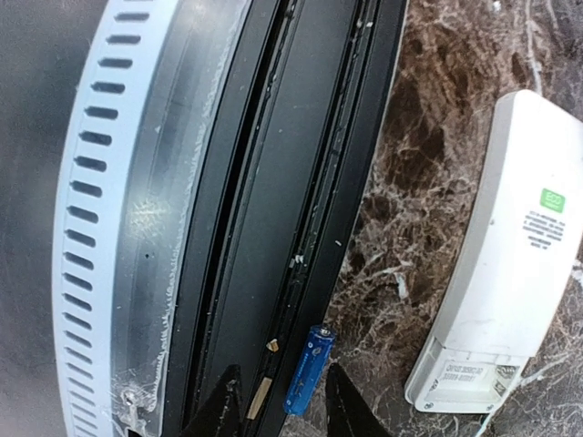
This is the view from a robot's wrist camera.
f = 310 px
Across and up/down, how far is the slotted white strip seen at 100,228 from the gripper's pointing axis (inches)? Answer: It's 3.0 in left and 1.4 in up in the gripper's frame.
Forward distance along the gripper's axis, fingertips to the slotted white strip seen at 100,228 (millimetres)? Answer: 40 mm ahead.
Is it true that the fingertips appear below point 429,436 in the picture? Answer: No.
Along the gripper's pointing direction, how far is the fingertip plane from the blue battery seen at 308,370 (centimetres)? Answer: Approx. 1.3 cm.
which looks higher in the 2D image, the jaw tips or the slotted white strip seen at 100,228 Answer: In the 2D image, the slotted white strip seen at 100,228 appears higher than the jaw tips.
